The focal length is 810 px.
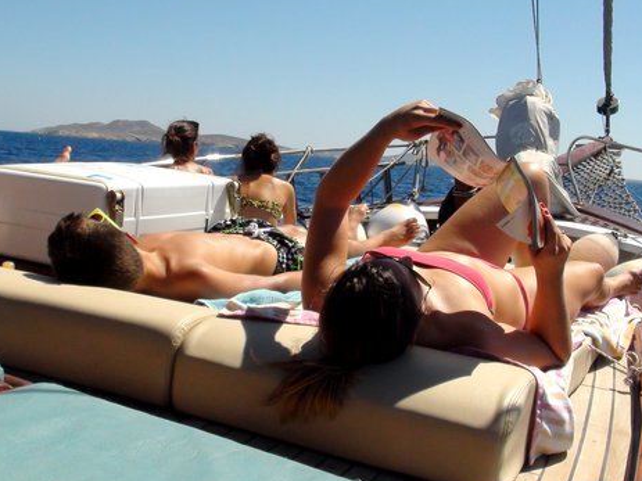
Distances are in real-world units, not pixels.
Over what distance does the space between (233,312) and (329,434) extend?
0.58 m

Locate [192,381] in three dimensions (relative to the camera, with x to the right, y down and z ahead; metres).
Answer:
(-0.36, 0.40, 2.23)

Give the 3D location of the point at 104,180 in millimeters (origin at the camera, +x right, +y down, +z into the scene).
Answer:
(-1013, -279, 3734)

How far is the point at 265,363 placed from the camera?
216 cm

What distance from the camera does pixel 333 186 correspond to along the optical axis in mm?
2764

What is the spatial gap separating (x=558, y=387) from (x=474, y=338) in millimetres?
283

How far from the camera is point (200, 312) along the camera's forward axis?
2439 millimetres

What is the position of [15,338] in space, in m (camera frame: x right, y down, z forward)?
(-0.98, 0.32, 2.54)

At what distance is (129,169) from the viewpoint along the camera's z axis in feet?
14.1

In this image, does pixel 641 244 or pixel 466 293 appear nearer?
pixel 466 293

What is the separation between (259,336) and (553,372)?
0.91 m

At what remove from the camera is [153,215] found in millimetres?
3969

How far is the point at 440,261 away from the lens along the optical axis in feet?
9.48

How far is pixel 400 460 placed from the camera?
1.98m

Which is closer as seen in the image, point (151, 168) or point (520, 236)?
point (520, 236)

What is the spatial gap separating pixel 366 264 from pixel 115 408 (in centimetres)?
86

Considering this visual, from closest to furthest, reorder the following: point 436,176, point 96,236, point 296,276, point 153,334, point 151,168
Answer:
point 153,334
point 96,236
point 296,276
point 151,168
point 436,176

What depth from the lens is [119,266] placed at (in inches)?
110

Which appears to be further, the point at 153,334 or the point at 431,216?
the point at 431,216

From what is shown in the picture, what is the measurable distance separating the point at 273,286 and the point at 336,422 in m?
1.29

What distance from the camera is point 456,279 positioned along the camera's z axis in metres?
2.74

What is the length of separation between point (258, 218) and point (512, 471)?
319cm

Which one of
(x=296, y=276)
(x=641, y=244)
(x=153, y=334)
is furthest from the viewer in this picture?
(x=641, y=244)
